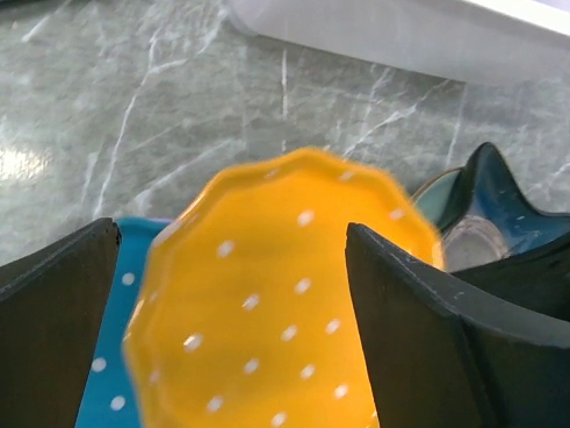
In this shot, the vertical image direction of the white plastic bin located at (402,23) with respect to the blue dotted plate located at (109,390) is up.
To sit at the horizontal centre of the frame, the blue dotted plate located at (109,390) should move right.
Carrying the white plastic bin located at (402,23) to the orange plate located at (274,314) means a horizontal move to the left in the frame.
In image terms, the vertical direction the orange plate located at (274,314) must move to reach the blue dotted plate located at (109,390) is down.
